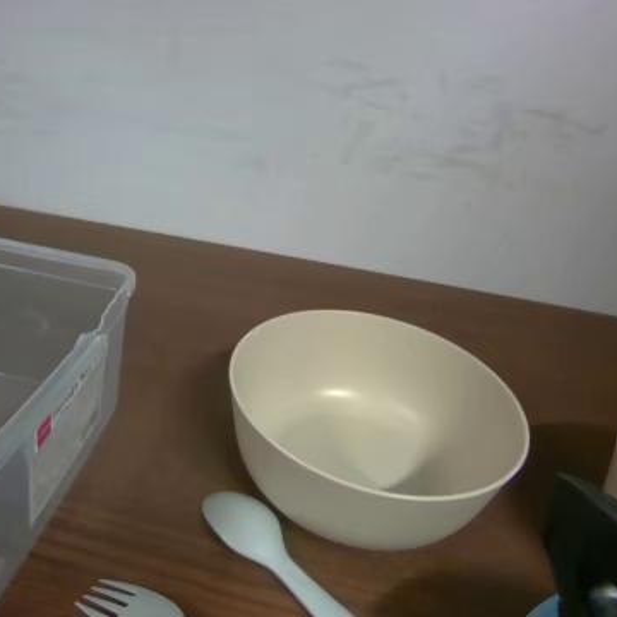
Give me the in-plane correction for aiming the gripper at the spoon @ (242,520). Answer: You'd go 0.3 centimetres left and 15.4 centimetres down.
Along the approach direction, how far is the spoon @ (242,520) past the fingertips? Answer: I'd say 14.9 centimetres.
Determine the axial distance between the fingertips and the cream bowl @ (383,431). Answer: Still 24.0 centimetres.
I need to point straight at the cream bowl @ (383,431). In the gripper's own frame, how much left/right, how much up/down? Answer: Shift 9.1 centimetres right and 16.4 centimetres down.
